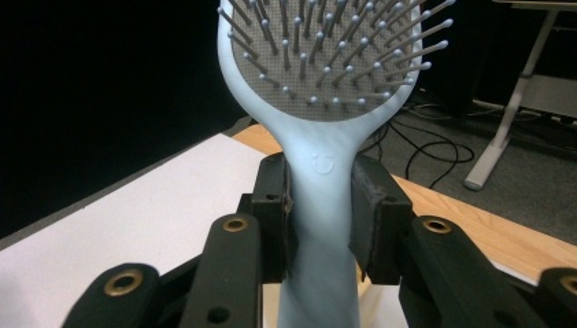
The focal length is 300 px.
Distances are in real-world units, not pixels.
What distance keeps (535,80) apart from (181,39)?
1.526 metres

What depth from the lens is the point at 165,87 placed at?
113.5 cm

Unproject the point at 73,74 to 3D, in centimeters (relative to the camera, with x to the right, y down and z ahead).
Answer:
(-64.7, -26.8, 88.9)

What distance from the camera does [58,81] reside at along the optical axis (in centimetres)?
86.6

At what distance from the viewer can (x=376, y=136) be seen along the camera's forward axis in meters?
1.680

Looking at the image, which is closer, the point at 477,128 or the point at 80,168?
the point at 80,168

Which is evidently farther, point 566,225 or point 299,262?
point 566,225

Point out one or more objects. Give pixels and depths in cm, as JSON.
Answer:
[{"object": "pale blue hairbrush", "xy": [321, 102], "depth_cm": 7.9}]

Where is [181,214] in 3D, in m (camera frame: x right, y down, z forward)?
(-0.144, 0.068, 0.402)

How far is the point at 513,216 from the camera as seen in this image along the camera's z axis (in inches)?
46.69

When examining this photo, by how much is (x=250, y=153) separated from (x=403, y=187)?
9.96 inches

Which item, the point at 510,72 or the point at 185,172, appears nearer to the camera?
the point at 185,172

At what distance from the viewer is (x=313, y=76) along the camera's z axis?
79mm

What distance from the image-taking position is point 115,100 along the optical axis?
1.009 meters

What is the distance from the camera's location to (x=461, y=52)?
1.496 meters

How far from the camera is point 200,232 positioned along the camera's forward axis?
1.229ft

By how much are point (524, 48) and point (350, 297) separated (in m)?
2.001

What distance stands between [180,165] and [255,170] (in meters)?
0.130
